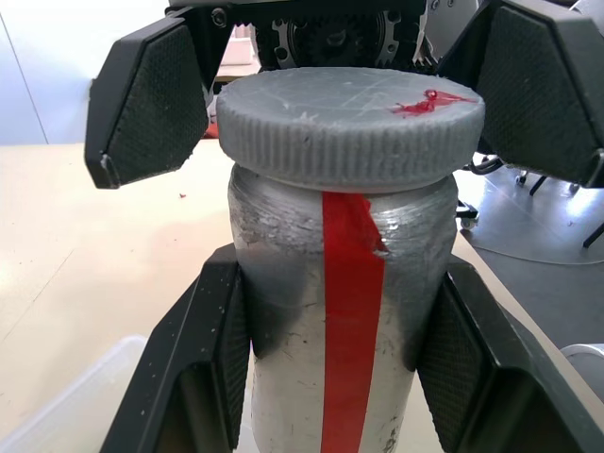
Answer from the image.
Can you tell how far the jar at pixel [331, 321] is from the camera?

Somewhere near 6.7 cm.

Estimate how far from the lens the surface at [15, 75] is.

The depth is 81.8 cm.

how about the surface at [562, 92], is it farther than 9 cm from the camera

no

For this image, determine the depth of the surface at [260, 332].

Its depth is about 7.7 cm.

